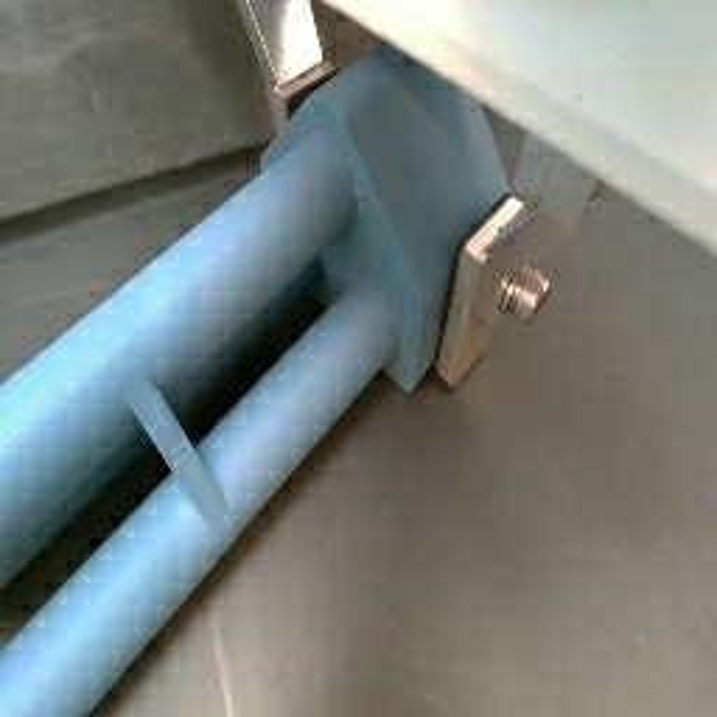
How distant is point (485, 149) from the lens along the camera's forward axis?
0.127 metres

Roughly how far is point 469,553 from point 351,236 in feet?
0.232

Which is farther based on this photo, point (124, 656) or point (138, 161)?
point (138, 161)

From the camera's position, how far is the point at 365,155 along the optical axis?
107 millimetres

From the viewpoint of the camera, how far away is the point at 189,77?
0.546 feet

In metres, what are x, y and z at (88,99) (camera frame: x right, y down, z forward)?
(-0.096, -0.072, 0.159)

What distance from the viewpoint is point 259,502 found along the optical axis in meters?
0.107

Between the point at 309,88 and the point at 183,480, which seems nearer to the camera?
the point at 183,480

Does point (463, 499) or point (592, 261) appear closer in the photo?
point (463, 499)

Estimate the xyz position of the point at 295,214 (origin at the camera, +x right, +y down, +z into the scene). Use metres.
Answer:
(-0.013, -0.026, 0.104)

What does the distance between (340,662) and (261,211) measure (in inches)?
3.20

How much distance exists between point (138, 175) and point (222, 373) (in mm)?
75

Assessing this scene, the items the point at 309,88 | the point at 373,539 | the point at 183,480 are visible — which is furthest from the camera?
the point at 309,88

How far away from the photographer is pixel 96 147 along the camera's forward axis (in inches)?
6.36

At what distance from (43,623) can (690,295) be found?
8.09 inches

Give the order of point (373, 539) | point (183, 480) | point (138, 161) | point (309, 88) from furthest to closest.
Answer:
point (138, 161) → point (309, 88) → point (373, 539) → point (183, 480)

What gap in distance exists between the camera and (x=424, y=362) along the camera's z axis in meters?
0.130

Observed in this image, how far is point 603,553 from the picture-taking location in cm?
11.5

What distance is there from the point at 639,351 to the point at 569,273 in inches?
1.22

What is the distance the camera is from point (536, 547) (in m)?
0.115

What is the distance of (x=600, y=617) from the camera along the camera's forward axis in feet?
0.353

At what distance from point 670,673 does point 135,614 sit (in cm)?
12.3

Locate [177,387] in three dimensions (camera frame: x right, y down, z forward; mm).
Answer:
(-38, 4, 98)
